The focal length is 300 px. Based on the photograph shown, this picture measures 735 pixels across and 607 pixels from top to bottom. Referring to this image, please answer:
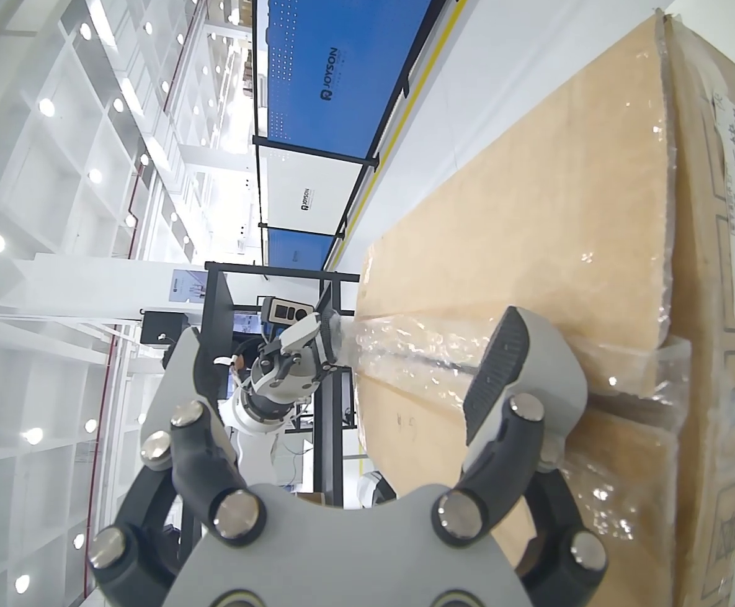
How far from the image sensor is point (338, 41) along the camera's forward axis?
1.774 m

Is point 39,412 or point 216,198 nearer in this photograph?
point 39,412

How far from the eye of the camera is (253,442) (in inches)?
14.69

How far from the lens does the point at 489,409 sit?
0.081 m

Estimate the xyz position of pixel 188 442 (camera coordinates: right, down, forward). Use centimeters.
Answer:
(-4.4, 3.4, 7.2)

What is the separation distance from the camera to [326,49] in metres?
1.813

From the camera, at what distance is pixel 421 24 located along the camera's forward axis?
1.680 meters

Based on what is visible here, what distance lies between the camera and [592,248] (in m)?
0.098

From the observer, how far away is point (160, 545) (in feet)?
0.211

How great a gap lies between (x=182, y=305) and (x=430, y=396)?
384.5 centimetres

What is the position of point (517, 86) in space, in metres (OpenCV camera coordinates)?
(0.591, -0.847, 1.127)

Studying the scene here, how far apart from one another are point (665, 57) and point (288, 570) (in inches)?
6.19

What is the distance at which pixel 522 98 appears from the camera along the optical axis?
1.100 meters

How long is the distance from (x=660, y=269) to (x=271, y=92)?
8.478 feet

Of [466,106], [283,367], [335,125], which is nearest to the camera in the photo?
[283,367]

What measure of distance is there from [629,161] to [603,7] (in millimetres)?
1280

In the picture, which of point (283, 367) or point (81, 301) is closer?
point (283, 367)

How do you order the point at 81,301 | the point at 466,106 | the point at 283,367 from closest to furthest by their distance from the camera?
the point at 283,367 → the point at 466,106 → the point at 81,301

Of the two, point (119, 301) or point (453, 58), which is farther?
point (119, 301)

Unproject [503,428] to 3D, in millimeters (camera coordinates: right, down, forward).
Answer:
(33, 31, 73)

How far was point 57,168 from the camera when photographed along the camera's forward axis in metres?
3.292

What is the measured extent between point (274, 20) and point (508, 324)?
7.807ft
